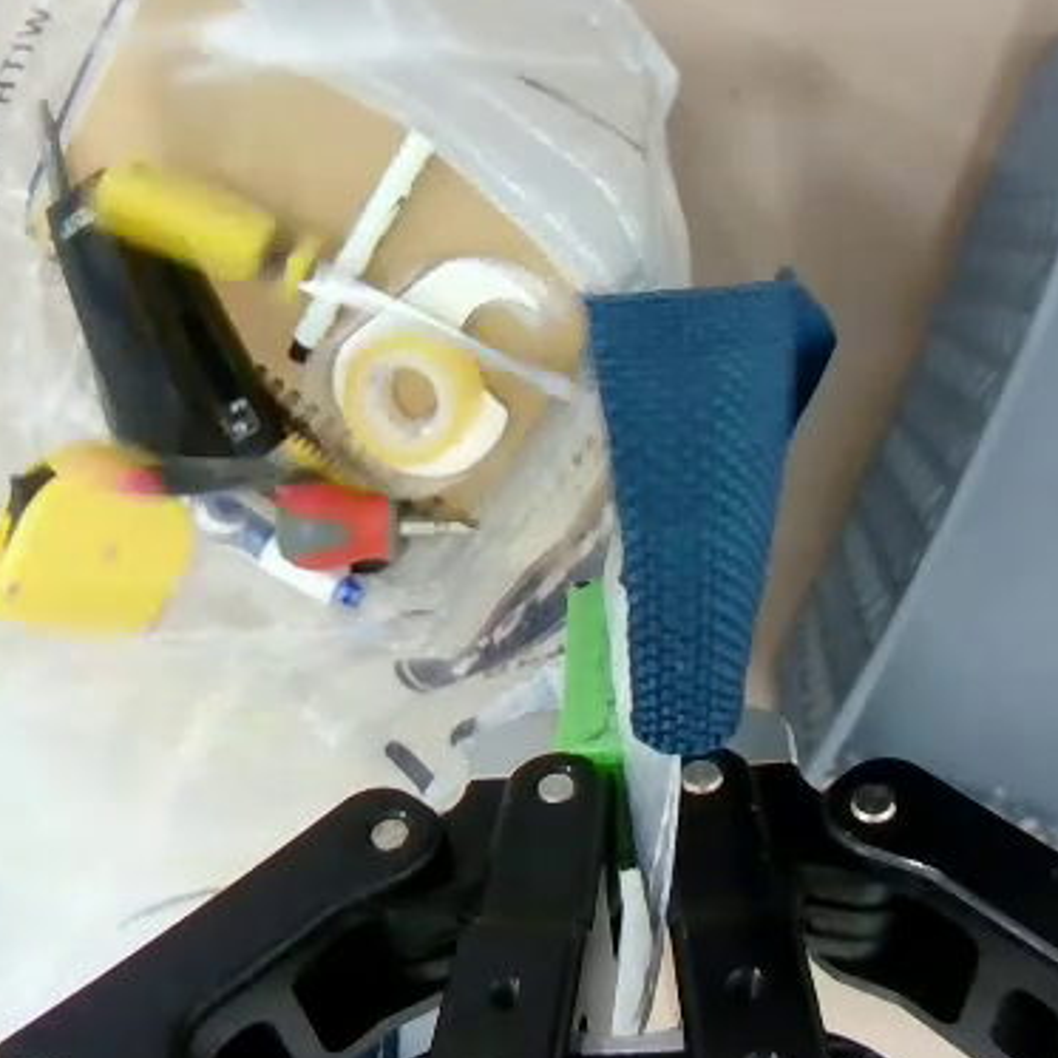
Estimate the tape roll's real width, not how big it looks in the image. Tell me briefly.
From the image, the width of the tape roll is estimated at 4.8 cm.

What depth would a depth sensor at the camera report for the brown cardboard packet? Tell me briefly.
Measured from the camera, the brown cardboard packet is 34.9 cm away.

